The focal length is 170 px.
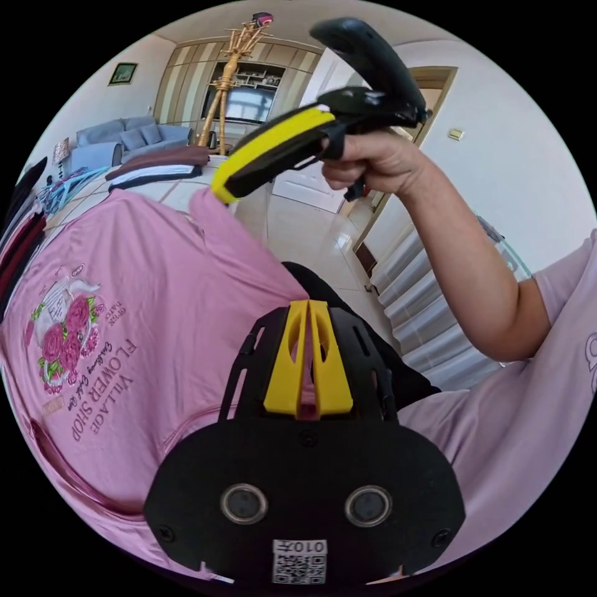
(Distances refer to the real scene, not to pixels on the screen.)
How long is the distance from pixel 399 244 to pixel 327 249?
2.140 ft

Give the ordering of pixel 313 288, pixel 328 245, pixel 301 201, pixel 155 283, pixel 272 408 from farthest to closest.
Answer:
pixel 301 201 → pixel 328 245 → pixel 313 288 → pixel 155 283 → pixel 272 408

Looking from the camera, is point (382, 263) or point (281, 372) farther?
point (382, 263)

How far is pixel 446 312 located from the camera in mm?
630

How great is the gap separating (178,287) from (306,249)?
1247 millimetres

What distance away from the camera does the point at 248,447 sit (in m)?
0.043

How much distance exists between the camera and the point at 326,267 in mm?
1289

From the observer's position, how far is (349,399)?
2.47 inches

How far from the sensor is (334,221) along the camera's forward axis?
185.5 cm

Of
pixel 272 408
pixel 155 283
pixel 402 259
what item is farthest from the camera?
pixel 402 259

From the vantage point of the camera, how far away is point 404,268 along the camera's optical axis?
0.831 m

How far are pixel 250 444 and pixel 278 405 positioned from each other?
0.020 metres

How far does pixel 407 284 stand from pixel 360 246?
2.405 ft

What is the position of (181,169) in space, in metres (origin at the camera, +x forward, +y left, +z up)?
(0.334, 0.337, 0.388)

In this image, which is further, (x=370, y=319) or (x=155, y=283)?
(x=370, y=319)

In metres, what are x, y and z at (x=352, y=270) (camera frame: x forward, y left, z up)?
(1.367, -0.425, 0.288)

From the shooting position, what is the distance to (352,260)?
1459mm

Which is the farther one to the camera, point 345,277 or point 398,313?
point 345,277

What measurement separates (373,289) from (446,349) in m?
0.750

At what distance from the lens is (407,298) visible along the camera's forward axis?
829mm

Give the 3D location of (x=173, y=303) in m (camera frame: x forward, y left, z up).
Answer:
(0.182, 0.157, 0.003)

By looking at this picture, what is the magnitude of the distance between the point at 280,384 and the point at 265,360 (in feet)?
0.047

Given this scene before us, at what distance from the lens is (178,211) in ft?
0.887
